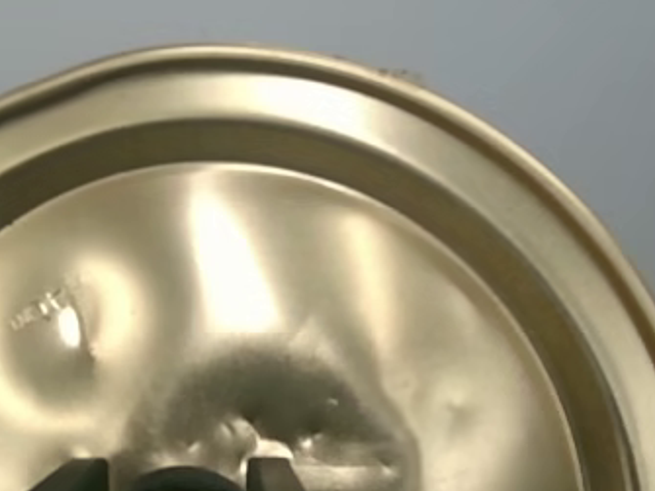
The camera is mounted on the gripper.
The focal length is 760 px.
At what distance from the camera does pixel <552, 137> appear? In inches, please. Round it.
15 in

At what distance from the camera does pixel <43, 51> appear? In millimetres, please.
296 mm

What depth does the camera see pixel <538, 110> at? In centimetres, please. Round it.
38 cm

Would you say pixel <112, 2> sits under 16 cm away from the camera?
Nope

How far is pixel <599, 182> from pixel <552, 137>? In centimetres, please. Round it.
4 cm

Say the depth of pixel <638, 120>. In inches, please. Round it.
16 in

